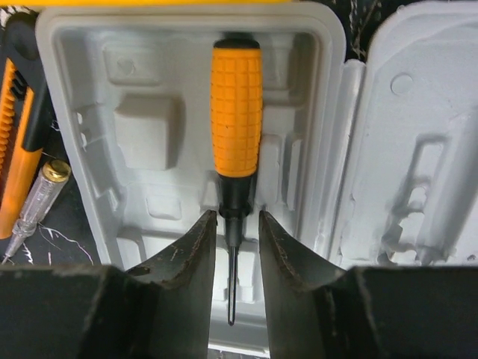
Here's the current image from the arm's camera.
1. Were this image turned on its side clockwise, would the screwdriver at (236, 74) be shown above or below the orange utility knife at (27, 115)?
below
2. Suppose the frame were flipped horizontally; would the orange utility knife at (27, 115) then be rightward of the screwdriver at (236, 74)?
yes
